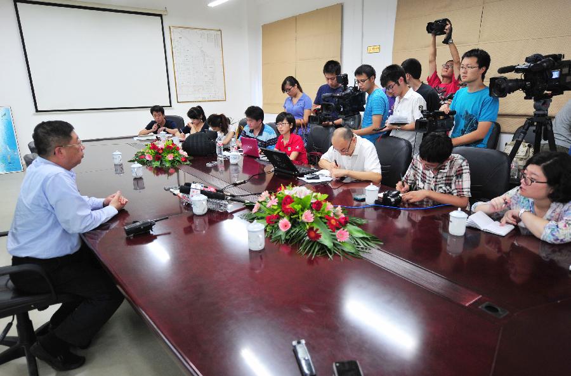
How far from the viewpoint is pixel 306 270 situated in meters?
1.27

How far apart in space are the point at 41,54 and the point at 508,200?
6538 millimetres

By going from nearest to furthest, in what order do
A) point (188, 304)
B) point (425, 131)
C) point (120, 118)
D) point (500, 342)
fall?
point (500, 342) → point (188, 304) → point (425, 131) → point (120, 118)

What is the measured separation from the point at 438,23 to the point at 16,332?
14.1ft

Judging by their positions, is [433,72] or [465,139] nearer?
[465,139]

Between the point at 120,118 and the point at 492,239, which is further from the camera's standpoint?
the point at 120,118

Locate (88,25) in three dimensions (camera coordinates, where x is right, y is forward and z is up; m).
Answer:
(-3.23, 5.80, 2.67)

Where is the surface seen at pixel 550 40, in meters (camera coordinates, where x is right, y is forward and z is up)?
(2.60, 3.47, 1.44)

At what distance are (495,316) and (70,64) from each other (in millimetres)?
6712

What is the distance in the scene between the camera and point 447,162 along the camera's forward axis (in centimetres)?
201

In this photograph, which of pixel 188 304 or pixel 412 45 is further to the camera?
pixel 412 45

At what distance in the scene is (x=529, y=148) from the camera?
336 cm

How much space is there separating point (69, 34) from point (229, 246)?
594cm

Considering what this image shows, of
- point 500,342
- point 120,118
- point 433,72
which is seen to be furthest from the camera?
point 120,118

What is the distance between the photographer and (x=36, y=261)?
5.41 feet

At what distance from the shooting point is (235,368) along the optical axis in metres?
0.84

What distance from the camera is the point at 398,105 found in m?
3.19

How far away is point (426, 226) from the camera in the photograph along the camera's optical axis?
1.64m

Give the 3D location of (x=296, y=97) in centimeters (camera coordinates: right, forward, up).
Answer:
(14, 446, 114)

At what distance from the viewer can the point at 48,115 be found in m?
5.74

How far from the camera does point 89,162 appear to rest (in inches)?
133

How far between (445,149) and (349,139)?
714 millimetres

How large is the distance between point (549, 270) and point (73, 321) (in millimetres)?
2006
